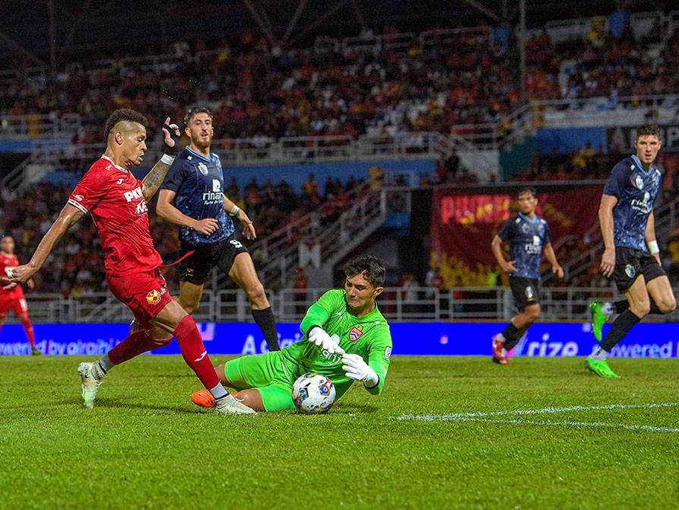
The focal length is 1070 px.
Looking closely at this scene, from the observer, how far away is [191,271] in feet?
38.1

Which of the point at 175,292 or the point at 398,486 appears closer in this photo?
the point at 398,486

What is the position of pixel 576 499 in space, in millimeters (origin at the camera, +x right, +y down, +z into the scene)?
(1081, 1114, 4852)

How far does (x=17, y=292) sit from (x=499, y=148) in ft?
54.6

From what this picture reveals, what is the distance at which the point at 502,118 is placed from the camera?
1279 inches

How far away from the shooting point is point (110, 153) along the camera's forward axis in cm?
832

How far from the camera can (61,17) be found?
42.4 metres

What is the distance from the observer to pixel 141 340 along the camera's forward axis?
876 centimetres

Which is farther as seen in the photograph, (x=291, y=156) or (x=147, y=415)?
(x=291, y=156)

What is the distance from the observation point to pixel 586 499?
486cm

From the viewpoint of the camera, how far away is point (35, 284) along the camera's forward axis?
31.0 meters

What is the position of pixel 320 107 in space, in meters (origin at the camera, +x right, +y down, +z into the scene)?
(-0.64, -4.94, 35.81)

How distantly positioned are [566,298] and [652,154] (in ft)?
48.6

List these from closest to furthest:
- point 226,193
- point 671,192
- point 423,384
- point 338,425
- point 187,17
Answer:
1. point 338,425
2. point 423,384
3. point 671,192
4. point 226,193
5. point 187,17

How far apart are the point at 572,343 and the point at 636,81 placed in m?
13.9

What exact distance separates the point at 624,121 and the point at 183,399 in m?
24.5

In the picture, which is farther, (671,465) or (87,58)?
(87,58)

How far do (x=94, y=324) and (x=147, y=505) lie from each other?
64.2 feet

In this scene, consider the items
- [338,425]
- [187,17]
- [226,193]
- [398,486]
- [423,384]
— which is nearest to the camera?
[398,486]

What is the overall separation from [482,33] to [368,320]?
30.6 meters

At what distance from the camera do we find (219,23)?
4236 centimetres

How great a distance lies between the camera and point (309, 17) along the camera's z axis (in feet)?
134

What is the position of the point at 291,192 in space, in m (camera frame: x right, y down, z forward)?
(-1.46, -1.92, 32.60)
